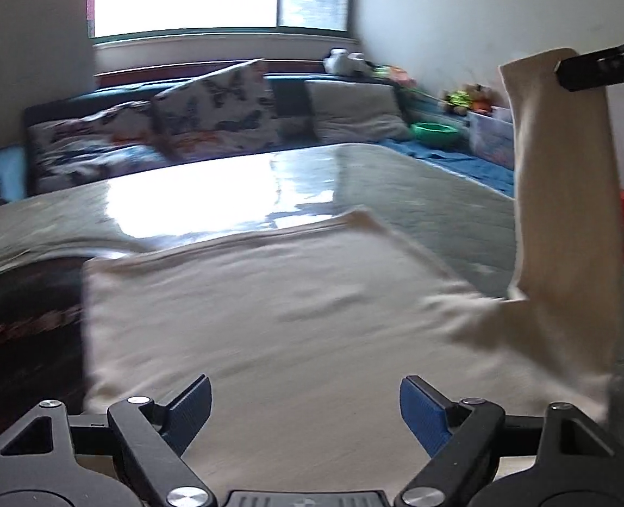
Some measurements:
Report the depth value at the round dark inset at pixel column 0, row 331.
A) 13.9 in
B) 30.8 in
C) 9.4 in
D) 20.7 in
C)

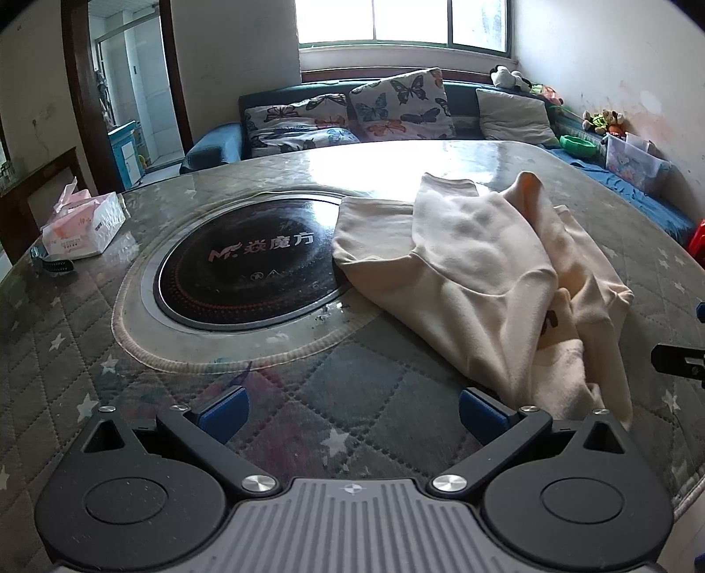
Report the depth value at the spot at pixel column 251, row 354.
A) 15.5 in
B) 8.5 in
B)

